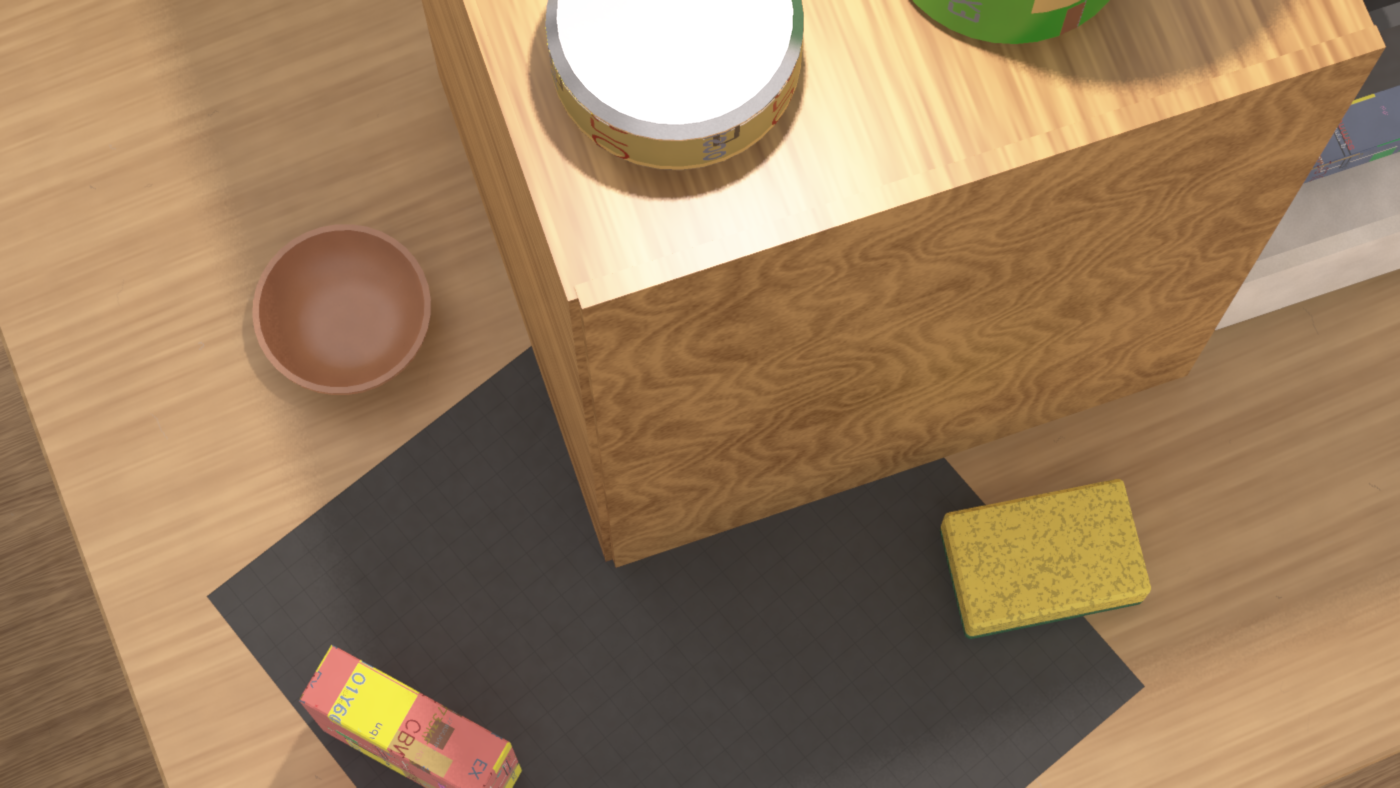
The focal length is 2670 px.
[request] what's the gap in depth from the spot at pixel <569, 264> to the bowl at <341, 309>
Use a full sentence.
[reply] The bowl at <341, 309> is more remote from the camera than the spot at pixel <569, 264> by 15.5 in.
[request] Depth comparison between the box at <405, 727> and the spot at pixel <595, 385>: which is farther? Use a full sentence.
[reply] Comparing the spot at pixel <595, 385> and the box at <405, 727>, the more distant object is the box at <405, 727>.
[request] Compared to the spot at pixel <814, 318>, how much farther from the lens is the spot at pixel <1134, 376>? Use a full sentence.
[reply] In this image, the spot at pixel <1134, 376> is behind the spot at pixel <814, 318> by roughly 10.2 in.
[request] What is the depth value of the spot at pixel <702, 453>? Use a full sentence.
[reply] The spot at pixel <702, 453> has a depth from the camera of 43.6 in.
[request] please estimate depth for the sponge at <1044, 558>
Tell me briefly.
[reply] The sponge at <1044, 558> is at a depth of 48.1 in.
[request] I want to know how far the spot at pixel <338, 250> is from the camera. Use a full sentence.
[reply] Along the camera's viewing axis, the spot at pixel <338, 250> is 50.4 in out.
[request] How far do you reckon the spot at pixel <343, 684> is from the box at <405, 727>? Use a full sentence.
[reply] In the real scene, the spot at pixel <343, 684> and the box at <405, 727> are separated by 1.3 in, point to point.
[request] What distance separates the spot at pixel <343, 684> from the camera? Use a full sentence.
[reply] The camera sees the spot at pixel <343, 684> at a depth of 45.3 in.
